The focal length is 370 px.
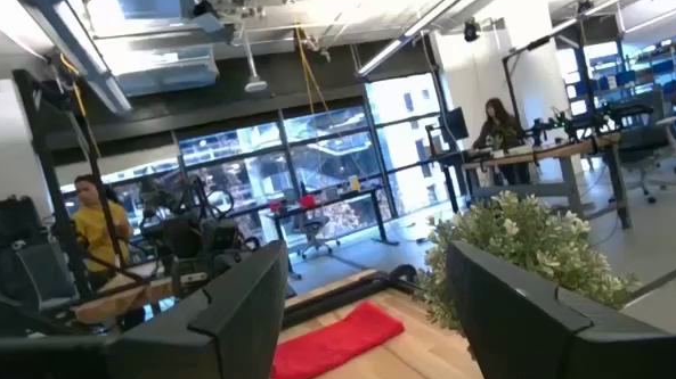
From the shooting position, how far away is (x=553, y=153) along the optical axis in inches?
116.60

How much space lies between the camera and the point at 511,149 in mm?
3800

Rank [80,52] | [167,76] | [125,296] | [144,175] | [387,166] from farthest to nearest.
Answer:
[387,166] > [144,175] > [167,76] > [80,52] > [125,296]

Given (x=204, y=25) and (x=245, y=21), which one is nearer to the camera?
(x=204, y=25)

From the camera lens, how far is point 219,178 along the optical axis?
508.2cm

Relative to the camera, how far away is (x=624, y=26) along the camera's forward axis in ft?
15.614

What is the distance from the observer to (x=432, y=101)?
5.707m

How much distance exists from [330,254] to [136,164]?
2.831 m

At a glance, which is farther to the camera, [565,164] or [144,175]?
[144,175]

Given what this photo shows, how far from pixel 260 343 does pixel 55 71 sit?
18.089 feet

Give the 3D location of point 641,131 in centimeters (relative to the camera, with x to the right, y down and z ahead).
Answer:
(285.7, -54.7, 344.7)

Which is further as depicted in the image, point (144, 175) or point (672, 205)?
point (144, 175)

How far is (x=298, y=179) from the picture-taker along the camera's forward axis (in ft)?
17.389

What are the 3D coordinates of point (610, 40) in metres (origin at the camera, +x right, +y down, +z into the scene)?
(3.561, -1.950, 4.803)

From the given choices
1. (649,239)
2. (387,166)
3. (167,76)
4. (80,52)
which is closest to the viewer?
(80,52)

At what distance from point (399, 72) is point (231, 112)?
2532 mm

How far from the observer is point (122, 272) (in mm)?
1995

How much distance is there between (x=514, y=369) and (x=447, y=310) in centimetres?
30.0

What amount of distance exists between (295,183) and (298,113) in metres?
1.006

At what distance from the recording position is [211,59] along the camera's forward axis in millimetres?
4309

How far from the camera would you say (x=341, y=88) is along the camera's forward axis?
5.423 m

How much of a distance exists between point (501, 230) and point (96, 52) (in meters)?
3.095

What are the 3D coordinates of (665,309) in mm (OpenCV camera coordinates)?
(1724, 631, 1913)
